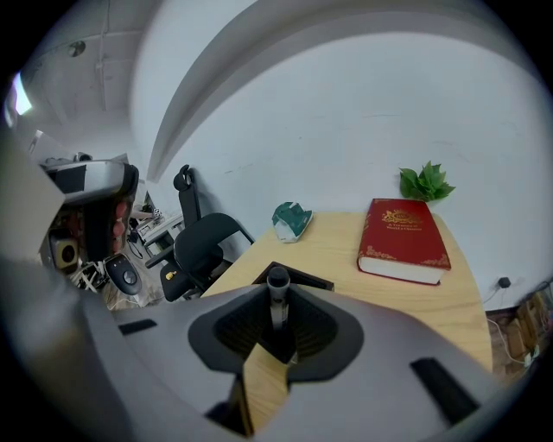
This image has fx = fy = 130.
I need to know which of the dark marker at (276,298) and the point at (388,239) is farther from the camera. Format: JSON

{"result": "point at (388,239)"}

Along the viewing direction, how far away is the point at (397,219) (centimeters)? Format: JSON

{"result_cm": 26.7}

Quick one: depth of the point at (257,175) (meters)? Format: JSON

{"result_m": 0.615}

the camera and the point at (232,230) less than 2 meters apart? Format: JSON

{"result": true}

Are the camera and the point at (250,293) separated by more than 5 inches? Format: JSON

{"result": false}

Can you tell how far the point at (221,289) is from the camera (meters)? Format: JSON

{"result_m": 0.313}

